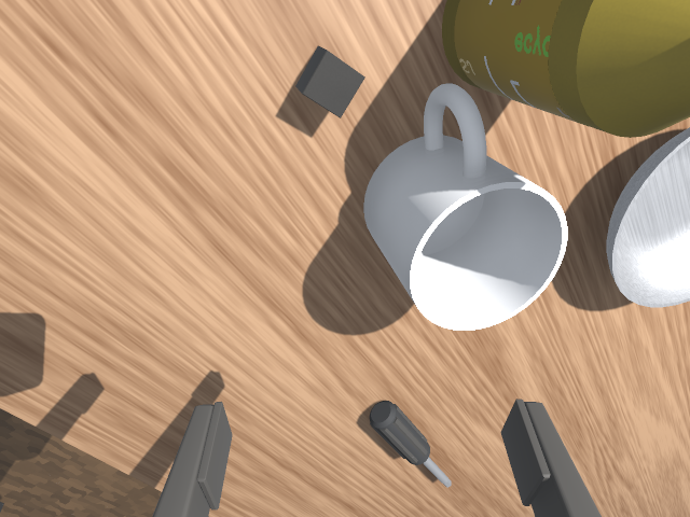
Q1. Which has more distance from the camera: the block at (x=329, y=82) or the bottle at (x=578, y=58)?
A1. My answer is the block.

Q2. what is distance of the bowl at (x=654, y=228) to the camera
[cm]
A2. Its depth is about 33.7 centimeters.

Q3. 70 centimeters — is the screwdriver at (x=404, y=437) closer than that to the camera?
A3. yes

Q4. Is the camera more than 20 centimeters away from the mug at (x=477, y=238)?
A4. yes

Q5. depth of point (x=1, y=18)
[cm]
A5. Somewhere near 18.8 centimeters.

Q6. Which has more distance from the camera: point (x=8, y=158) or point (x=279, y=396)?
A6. That's point (x=279, y=396).

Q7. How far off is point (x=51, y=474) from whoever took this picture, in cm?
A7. The camera is 118.3 centimeters from point (x=51, y=474).

